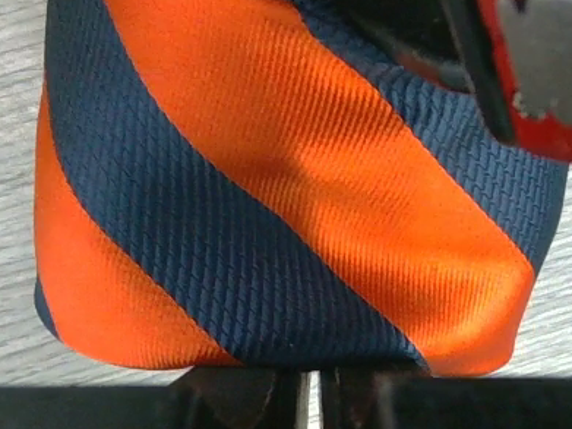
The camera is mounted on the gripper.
please estimate depth for the surface at x=296, y=154
Answer in m. Number only.
0.091
which is deeper the surface at x=493, y=221 or the surface at x=78, y=369
surface at x=78, y=369
what depth is the surface at x=217, y=360 at
Answer in m. Number only.
0.095
What depth would a depth sensor at the camera report for the surface at x=65, y=268 (m)? Number only.
0.098
I'd like the distance from the camera to the surface at x=549, y=207. Answer in m. Number only.
0.099
